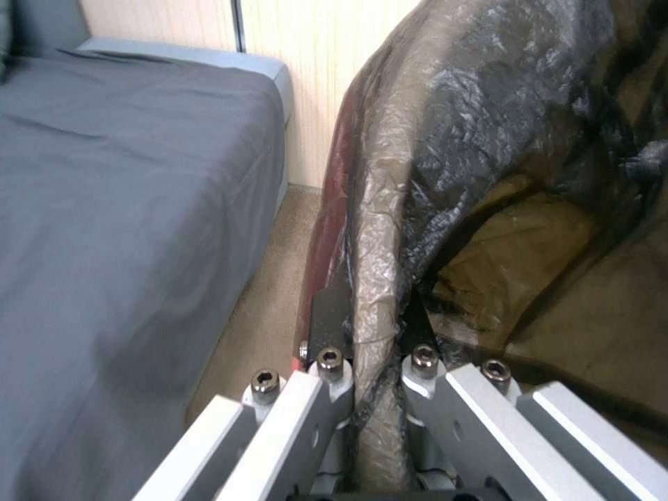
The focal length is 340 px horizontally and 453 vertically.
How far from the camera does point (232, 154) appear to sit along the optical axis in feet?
1.96

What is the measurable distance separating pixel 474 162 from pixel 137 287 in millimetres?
405

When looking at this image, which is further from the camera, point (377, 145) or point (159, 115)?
point (159, 115)

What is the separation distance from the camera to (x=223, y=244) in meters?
0.56

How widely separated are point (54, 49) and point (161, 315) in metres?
0.78

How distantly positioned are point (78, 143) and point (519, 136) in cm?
67.8

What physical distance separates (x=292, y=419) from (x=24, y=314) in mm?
422

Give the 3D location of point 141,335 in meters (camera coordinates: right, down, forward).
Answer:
(-0.225, 0.073, 0.397)

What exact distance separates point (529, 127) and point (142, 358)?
0.43 metres

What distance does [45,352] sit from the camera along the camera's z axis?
0.33 m

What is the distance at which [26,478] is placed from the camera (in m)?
0.27

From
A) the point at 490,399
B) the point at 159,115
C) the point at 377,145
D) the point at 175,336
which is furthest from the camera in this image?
the point at 159,115

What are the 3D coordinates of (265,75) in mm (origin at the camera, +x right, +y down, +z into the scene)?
(-151, -302, 765)

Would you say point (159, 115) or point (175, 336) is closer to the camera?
point (175, 336)

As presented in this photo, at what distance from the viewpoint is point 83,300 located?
37.4cm

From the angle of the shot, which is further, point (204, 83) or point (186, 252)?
point (204, 83)

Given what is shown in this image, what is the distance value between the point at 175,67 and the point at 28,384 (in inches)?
25.38

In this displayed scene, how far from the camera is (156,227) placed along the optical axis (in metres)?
0.46

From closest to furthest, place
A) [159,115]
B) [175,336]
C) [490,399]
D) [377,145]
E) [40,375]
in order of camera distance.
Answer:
[490,399], [377,145], [40,375], [175,336], [159,115]

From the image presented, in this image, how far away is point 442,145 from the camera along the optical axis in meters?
0.12

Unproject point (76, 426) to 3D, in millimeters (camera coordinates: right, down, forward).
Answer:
(-237, 120, 311)

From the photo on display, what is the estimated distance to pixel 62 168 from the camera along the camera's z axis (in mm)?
525

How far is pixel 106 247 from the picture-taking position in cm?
42.5
